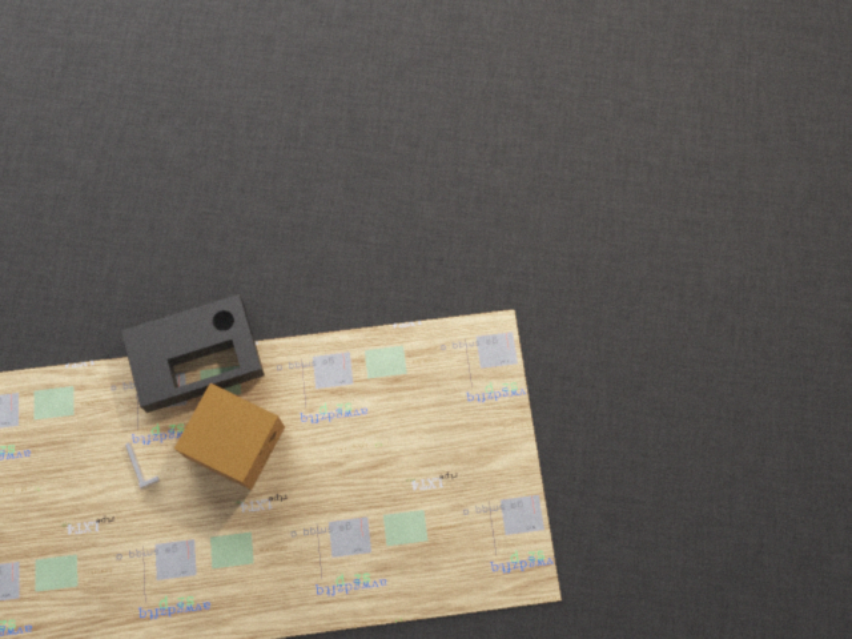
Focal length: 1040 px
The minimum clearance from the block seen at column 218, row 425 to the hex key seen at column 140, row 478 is 3.0 cm.
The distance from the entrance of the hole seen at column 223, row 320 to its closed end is 2.0 cm.
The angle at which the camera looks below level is 72°.
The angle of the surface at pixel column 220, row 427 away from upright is 90°.
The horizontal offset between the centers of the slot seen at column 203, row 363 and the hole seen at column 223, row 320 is 4.6 cm.
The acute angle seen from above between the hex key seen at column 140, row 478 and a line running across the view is 65°.
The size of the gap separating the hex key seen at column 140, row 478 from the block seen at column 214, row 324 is 3.2 cm.
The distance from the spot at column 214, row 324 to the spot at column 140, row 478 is 16.3 cm.
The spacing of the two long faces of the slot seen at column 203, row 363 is 3.0 cm.
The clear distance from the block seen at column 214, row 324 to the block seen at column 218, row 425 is 0.5 cm.
